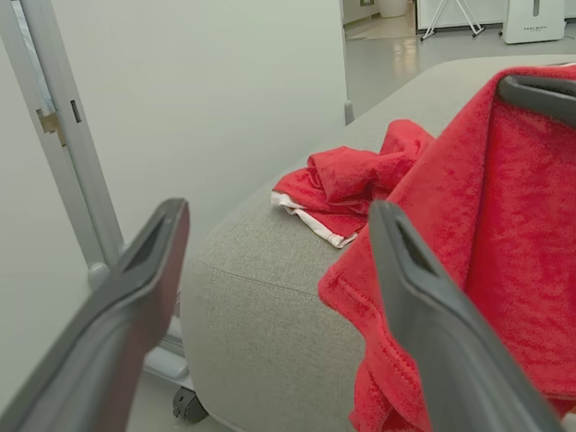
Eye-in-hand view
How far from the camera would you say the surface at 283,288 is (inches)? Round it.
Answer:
18 inches
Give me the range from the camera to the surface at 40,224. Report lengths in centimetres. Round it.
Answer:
62 centimetres
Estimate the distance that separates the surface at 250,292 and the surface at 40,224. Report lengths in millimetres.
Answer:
351 millimetres
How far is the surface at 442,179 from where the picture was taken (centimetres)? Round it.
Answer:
18 centimetres
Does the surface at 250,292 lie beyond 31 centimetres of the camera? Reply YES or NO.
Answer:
YES
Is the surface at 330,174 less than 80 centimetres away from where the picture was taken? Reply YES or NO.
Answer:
YES
